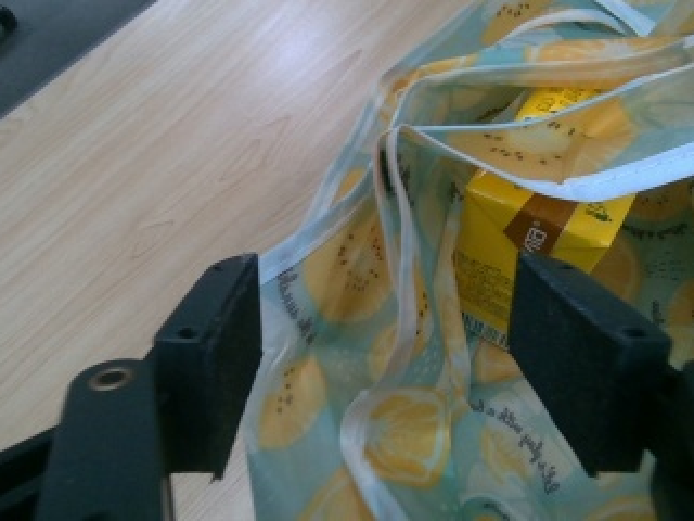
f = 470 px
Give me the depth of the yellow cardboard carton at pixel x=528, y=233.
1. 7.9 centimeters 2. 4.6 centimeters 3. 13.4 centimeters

3

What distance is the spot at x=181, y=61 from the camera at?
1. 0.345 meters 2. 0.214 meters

1

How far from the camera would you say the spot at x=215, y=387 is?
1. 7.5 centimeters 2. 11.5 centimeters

1

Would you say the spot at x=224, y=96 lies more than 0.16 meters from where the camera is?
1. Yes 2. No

1

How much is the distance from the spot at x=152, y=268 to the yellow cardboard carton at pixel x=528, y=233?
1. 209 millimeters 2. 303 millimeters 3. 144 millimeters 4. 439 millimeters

1

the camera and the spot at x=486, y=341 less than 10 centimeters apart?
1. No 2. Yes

1

